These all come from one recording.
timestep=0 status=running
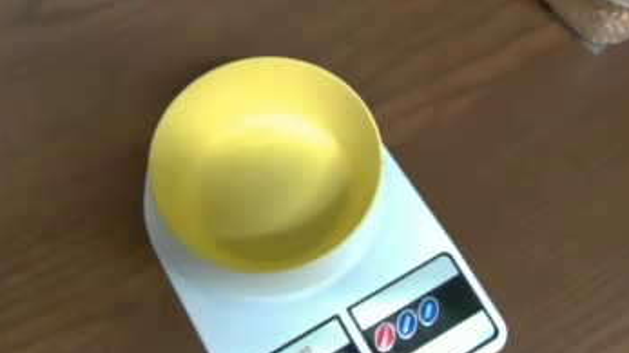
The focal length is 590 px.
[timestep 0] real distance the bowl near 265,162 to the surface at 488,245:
0.146 meters.
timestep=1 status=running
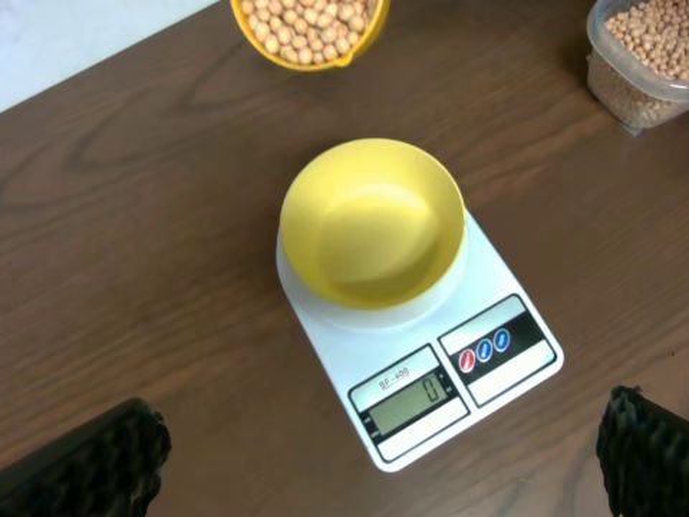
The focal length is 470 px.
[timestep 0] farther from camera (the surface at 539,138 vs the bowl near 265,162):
The surface at 539,138.
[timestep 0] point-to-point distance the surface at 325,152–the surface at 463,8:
0.177 meters.
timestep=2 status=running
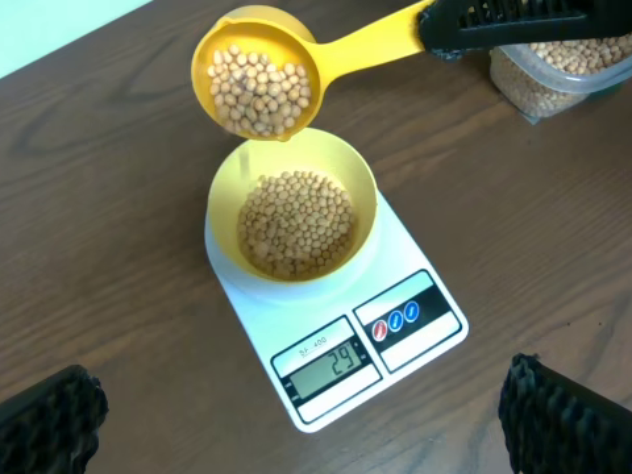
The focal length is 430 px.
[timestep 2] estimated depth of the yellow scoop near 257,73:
0.204 meters.
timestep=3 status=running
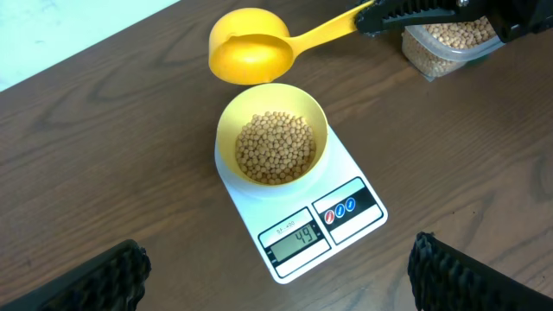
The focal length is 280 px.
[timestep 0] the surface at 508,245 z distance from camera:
0.366 meters.
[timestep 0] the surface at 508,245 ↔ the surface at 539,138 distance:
0.078 meters.
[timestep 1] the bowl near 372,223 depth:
0.338 meters.
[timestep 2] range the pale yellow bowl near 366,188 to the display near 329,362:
0.133 meters.
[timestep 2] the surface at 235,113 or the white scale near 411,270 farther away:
The white scale near 411,270.
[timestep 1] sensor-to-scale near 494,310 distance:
0.328 meters.
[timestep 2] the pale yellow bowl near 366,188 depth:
0.311 meters.
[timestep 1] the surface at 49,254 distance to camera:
0.425 meters.
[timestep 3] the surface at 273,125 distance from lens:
0.342 meters.
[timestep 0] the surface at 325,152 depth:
0.340 meters.
